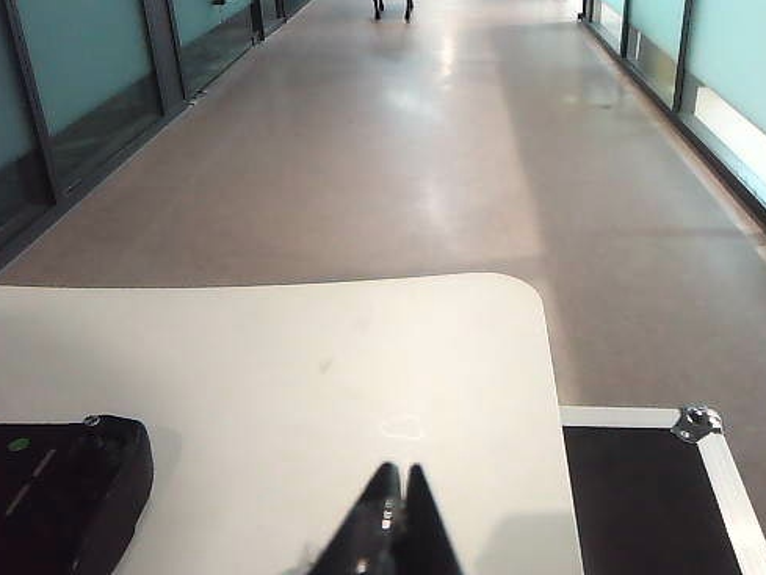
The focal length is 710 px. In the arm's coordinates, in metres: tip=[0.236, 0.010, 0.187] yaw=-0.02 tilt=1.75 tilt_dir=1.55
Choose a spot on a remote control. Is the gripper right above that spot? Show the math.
Remote control: pixel (43, 497)
Spot straight below the gripper: below the picture
Gap right in the picture ~ -0.209 m
Gap up in the picture ~ 0.199 m
Picture right, in the arm's axes = (cos(yaw), sin(yaw)) = (cos(-0.02), sin(-0.02)) = (1.000, -0.020)
Picture up, in the arm's axes = (-sin(yaw), cos(yaw)) = (0.020, 1.000)
Move = gap right * picture right + gap up * picture up = -0.209 * (1.000, -0.020) + 0.199 * (0.020, 1.000) = (-0.205, 0.203) m
Goal = tip + move = (0.236, 0.010) + (-0.205, 0.203) = (0.031, 0.213) m
Distance to move = sqrt((-0.205)**2 + 0.203**2) = 0.289 m
Lined up (within 0.02 m)? 0.289 >= 0.02, so no
